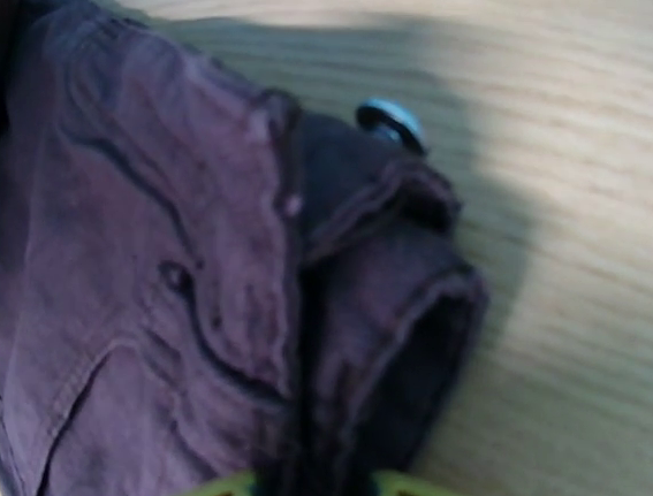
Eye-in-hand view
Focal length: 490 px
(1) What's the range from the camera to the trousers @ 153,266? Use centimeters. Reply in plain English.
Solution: From the lens, the trousers @ 153,266 is about 11.9cm away.
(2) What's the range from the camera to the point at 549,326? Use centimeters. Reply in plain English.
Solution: From the lens, the point at 549,326 is about 8.4cm away.
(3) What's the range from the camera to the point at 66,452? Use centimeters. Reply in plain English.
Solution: From the lens, the point at 66,452 is about 14.0cm away.
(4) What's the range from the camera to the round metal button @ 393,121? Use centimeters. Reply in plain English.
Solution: From the lens, the round metal button @ 393,121 is about 10.1cm away.
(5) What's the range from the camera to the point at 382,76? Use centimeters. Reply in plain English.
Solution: From the lens, the point at 382,76 is about 11.0cm away.
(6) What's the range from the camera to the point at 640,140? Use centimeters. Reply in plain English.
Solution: From the lens, the point at 640,140 is about 7.6cm away.
